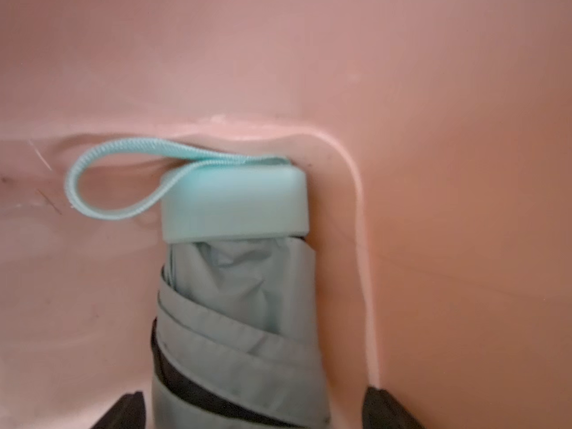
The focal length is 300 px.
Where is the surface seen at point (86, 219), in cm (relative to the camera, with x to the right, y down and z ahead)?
(-7.8, 0.2, 10.9)

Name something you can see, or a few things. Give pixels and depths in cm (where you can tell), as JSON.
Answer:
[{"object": "wall", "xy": [251, 52]}, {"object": "folded grey umbrella", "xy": [240, 330], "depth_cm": 9.0}]

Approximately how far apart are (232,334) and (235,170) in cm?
4.8

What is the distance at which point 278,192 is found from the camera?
0.097 meters

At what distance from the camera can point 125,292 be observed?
0.366 ft

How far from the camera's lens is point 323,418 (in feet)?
0.322

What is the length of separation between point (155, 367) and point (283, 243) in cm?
5.6

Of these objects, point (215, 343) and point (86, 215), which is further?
point (86, 215)

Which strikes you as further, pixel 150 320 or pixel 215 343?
pixel 150 320

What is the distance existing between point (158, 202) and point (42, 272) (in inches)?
1.94

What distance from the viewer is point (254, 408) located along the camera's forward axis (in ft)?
0.288

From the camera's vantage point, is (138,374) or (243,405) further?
(138,374)

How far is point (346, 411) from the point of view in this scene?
106 millimetres

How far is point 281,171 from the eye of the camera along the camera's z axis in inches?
3.85

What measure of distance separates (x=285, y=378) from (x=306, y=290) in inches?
1.06

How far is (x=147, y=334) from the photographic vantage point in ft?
0.373

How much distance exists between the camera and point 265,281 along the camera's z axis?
9.5 centimetres

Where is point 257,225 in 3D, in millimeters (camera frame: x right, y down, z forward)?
(-10, 3, 95)
